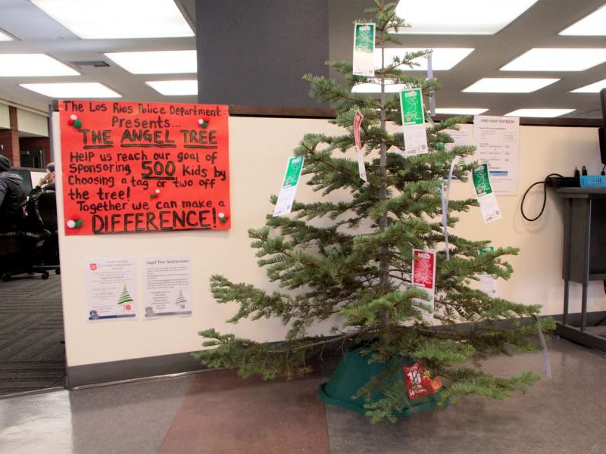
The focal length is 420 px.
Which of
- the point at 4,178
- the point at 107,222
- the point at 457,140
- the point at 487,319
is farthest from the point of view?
the point at 4,178

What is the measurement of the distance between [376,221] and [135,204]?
90cm

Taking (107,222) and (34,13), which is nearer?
(107,222)

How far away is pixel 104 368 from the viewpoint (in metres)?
1.62

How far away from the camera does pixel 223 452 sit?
1162 millimetres

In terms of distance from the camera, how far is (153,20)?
395 centimetres

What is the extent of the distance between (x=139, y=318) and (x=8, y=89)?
297 inches

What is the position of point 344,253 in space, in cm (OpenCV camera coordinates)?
(13, 8, 131)

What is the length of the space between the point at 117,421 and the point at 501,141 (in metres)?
1.90

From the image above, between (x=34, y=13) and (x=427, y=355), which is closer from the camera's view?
(x=427, y=355)

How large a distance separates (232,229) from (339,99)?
27.3 inches

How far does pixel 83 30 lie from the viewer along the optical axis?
4.33m

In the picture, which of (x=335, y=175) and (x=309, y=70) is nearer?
(x=335, y=175)

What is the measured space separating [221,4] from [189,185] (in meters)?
1.27

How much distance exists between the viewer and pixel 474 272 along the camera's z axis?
115 cm

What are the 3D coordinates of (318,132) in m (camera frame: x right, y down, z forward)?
(0.06, -0.39, 1.73)

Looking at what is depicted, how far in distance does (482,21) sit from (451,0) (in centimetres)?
73

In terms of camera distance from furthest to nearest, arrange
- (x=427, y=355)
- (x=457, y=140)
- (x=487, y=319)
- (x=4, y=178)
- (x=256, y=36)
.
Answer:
(x=4, y=178) > (x=256, y=36) > (x=457, y=140) > (x=487, y=319) > (x=427, y=355)

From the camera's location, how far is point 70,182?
1.53 metres

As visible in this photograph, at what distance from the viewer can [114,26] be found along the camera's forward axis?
4.15 metres

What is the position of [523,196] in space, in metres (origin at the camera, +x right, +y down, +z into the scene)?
(1.07, -0.15, 2.00)

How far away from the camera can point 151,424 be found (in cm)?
133

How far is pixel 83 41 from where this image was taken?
182 inches
